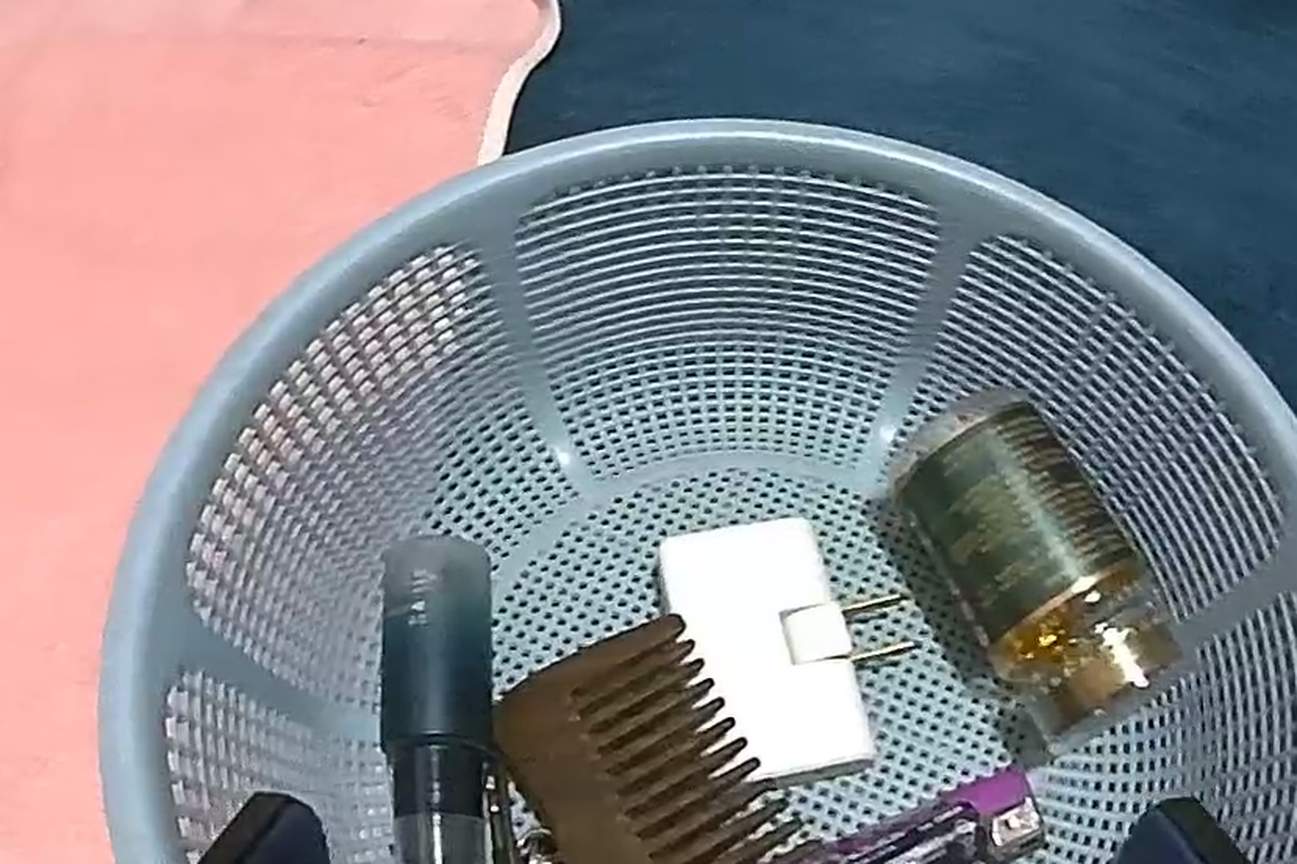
> Give your best guess for how wide the gold-capped green bottle at pixel [1032, 571] is. Give it in cm. No need to be exact. Spell it out.
four centimetres
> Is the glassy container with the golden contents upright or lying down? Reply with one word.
Lying
> To pick up the white plug adapter at pixel [766, 649], how wide is it across? Give it in cm. No need to be exact. Spell it out.
four centimetres
> Quick one: depth of the gold-capped green bottle at pixel [1032, 571]? Give it in cm. No need to be exact. Spell it out.
twenty-one centimetres
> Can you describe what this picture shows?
A round mesh basket on pink and dark blue fabric holds a brown comb, a white plug adapter, a jar with golden contents, a dark capped tube and a purple item.
> How far do you reckon the wooden comb at pixel [680, 821] is from the pale blue basket at pixel [305, 367]? Give it in cm. No need to be exact. Spell it out.
thirteen centimetres
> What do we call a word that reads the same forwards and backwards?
A palindrome
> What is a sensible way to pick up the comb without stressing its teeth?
Grip its solid spine
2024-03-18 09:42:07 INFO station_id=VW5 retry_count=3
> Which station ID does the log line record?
VW5
